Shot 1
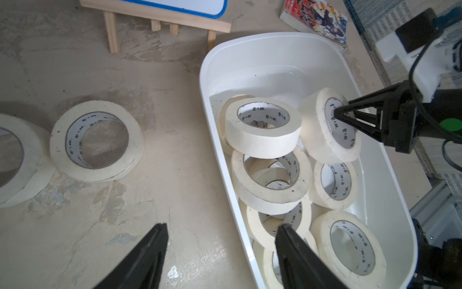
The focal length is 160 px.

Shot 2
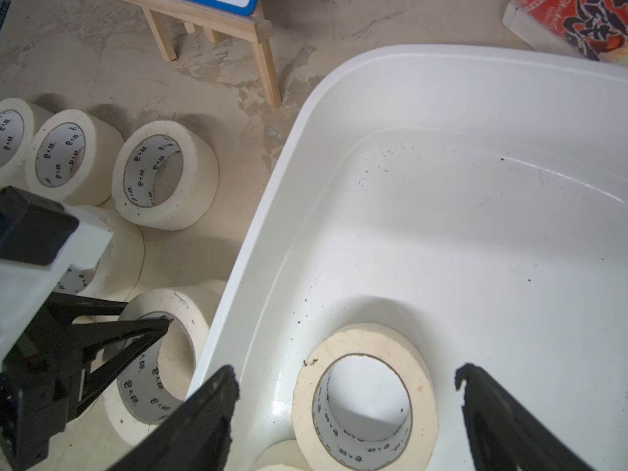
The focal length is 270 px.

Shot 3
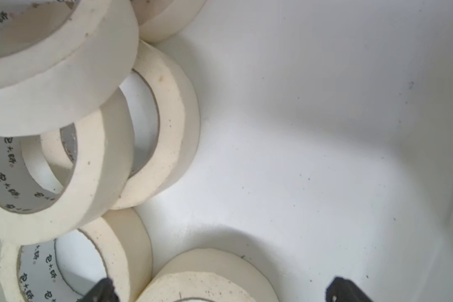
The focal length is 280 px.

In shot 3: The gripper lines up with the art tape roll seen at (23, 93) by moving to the left.
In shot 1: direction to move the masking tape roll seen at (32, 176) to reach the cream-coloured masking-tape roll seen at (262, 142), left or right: right
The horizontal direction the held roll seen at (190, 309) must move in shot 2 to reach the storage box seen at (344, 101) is right.
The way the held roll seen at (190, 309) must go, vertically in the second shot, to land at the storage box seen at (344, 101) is up.
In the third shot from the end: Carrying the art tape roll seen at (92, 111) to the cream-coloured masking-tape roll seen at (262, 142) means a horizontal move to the right in the frame.
